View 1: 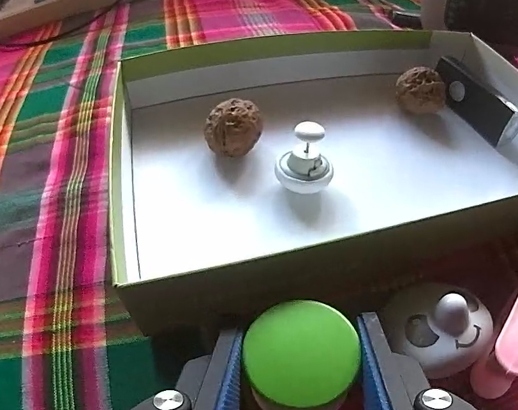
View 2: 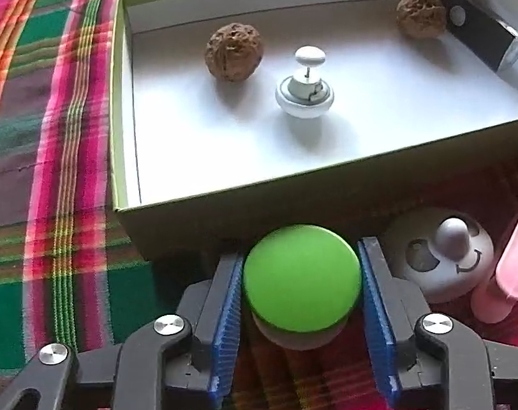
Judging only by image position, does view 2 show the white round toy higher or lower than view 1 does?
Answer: Higher.
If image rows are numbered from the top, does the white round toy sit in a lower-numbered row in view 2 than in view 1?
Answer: Yes.
